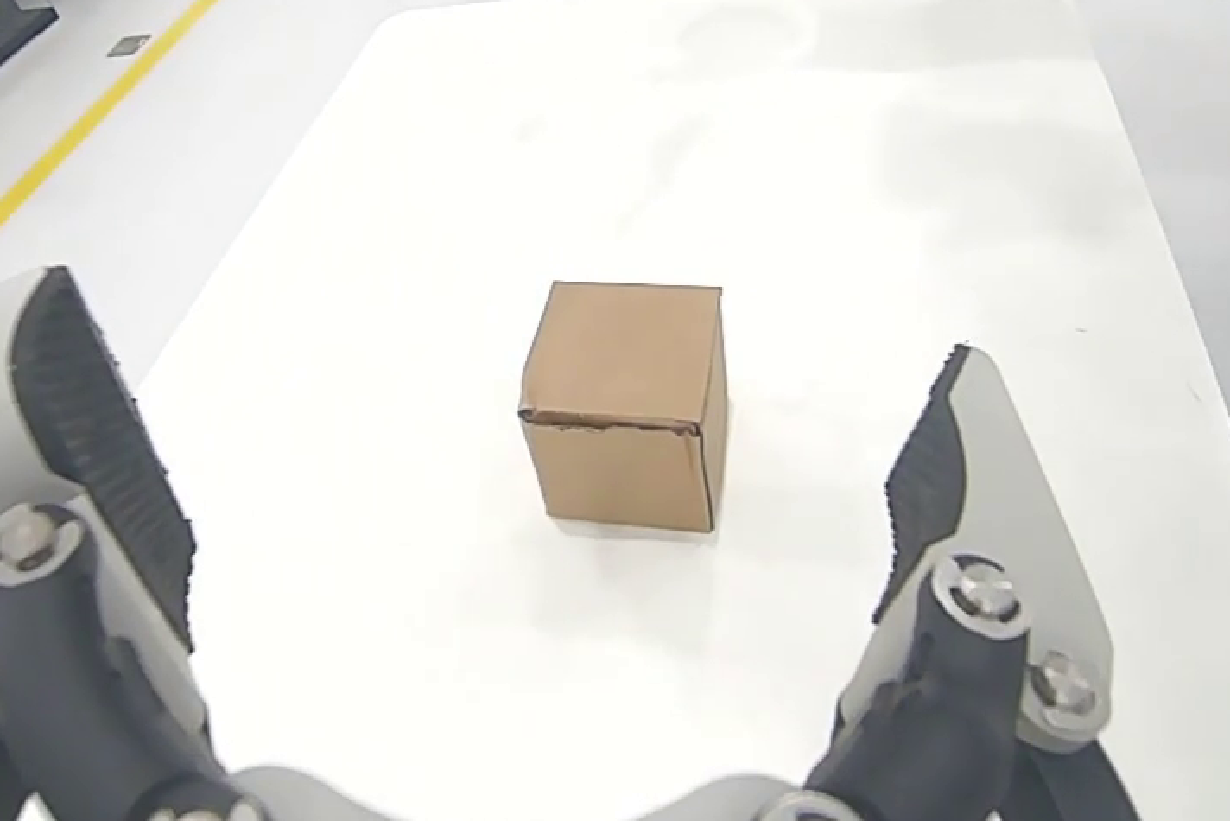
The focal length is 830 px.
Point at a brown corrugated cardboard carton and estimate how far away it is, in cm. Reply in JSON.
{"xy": [624, 381], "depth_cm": 35.4}
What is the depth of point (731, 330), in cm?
46.4
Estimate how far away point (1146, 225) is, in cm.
44.3
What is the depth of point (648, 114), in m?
0.618
